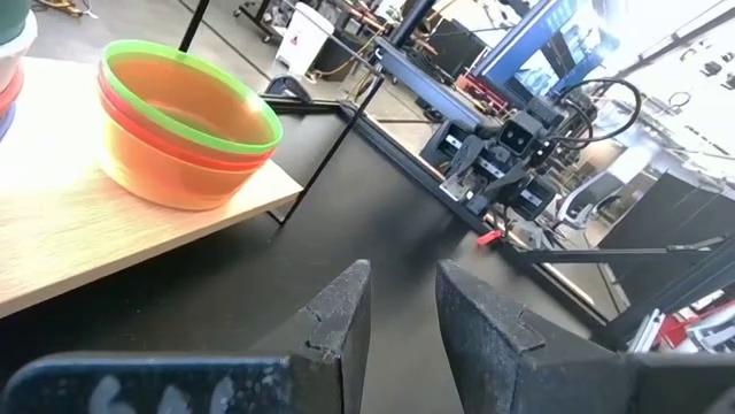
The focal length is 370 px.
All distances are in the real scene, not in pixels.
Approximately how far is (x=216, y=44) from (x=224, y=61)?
1.202 ft

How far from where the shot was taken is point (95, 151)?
24.9 cm

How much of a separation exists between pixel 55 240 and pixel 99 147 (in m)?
0.076

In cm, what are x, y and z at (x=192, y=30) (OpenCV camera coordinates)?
(-18.9, -19.1, 39.1)

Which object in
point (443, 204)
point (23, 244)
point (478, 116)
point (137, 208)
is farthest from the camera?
point (478, 116)

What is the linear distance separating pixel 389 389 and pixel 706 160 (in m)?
5.743

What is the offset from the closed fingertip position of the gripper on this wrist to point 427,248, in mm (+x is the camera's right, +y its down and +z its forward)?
(74, 37, 440)

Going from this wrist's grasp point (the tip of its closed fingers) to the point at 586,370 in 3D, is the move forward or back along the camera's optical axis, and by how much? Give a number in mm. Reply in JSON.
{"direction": "back", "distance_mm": 66}

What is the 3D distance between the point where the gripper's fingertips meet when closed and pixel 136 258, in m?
0.182

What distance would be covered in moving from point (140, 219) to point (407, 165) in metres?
0.610

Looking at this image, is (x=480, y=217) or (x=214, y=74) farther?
(x=480, y=217)

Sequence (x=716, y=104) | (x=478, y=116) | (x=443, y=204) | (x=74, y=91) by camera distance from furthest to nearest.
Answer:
(x=716, y=104), (x=478, y=116), (x=443, y=204), (x=74, y=91)

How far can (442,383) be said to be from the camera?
347 millimetres

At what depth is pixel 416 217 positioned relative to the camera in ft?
2.025

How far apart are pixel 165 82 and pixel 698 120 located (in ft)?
19.033

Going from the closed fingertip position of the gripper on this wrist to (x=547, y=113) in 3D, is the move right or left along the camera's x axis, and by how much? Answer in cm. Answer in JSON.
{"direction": "right", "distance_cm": 25.9}

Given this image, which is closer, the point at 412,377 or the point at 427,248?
the point at 412,377

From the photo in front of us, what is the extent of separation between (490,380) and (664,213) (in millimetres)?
5522

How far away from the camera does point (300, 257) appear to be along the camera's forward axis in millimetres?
371

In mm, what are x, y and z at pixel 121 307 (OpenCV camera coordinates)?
(-159, 62, 235)

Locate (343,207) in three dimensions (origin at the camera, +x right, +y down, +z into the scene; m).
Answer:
(-0.036, -0.004, 0.502)

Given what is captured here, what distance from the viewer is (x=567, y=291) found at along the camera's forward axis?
76.7 centimetres

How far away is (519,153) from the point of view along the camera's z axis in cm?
55.5

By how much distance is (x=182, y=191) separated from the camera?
0.243 m

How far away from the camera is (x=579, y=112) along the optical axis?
28.22 inches

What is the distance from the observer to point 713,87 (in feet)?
13.820
